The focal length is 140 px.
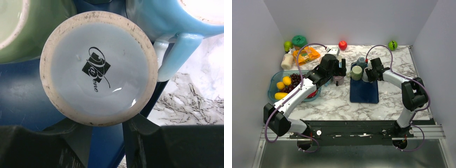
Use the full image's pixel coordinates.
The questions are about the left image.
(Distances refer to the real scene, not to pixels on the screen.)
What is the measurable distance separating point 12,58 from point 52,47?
3.7 cm

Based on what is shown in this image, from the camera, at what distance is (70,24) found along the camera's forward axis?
7.0 cm

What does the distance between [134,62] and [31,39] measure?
0.06 m

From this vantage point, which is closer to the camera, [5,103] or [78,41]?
[78,41]

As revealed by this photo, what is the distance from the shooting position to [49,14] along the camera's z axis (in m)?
0.09

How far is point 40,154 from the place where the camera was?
46 mm

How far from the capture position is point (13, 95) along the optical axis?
6.84 inches

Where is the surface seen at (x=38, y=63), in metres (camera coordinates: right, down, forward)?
(-0.091, -0.026, 0.166)

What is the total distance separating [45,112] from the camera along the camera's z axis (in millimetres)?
182

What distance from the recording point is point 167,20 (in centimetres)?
8.7

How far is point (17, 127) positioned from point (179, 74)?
0.18 metres

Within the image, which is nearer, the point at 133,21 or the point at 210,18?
the point at 210,18

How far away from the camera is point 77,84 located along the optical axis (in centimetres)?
8.2

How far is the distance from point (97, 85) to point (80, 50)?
22 millimetres

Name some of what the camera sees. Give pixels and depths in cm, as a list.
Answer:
- pale grey-blue mug (98, 70): 8.2 cm

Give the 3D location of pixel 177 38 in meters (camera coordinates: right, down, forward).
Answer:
(0.045, -0.032, 0.096)

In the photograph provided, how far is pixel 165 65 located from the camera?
0.383 feet

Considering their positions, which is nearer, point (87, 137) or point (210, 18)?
point (210, 18)
